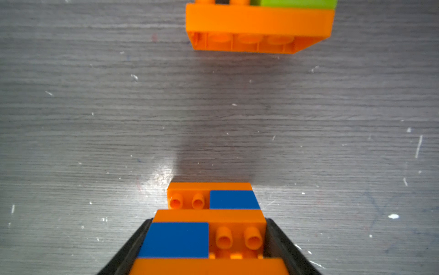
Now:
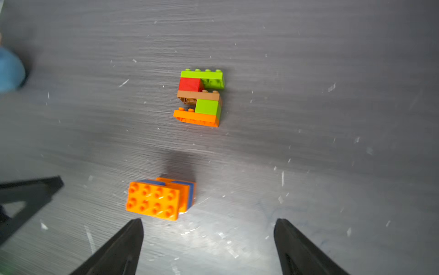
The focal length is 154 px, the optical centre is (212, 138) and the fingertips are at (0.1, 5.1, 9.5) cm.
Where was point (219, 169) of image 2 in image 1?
[295, 148]
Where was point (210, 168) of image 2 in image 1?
[276, 150]
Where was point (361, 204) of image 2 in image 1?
out of view
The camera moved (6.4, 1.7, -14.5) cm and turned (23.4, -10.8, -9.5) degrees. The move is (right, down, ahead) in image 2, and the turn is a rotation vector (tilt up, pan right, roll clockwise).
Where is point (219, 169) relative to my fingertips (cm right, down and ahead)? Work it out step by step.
In image 1: (295, 148)
Lens distortion: small
Without the rotation = (295, 148) rotated by (-23.4, 10.8, 9.5) degrees = (345, 246)
Shift in x = 345 - 219 = 126 px
Pixels from centre = 345 - 212 = 133 px
Depth = (focal length * move right - pixels from centre * move ahead) / shift = (154 * 6.4 - 133 * (-14.5)) / 126 = (985.6 - (-1928.5)) / 126 = 2914.1 / 126 = 23.1 cm
Right of the camera ~ 1.0 cm
Down from the camera ~ 4.4 cm
From the fingertips = (right, down, depth) - fingertips = (1.0, 4.4, 23.1) - (0.1, 5.1, 9.5) = (0.9, -0.7, 13.6) cm
Between the fingers? no
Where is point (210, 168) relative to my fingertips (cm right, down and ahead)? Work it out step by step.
In image 1: (276, 150)
Lens distortion: small
Without the rotation = (276, 150) rotated by (-23.4, 10.8, 9.5) degrees = (317, 242)
Shift in x = 317 - 210 = 107 px
Pixels from centre = 317 - 212 = 105 px
Depth = (focal length * move right - pixels from centre * move ahead) / shift = (154 * 6.4 - 105 * (-14.5)) / 107 = (985.6 - (-1522.5)) / 107 = 2508.1 / 107 = 23.4 cm
Right of the camera ~ -0.4 cm
Down from the camera ~ 4.3 cm
From the fingertips = (right, down, depth) - fingertips = (-0.4, 4.3, 23.4) - (0.1, 5.1, 9.5) = (-0.5, -0.8, 13.9) cm
Between the fingers? no
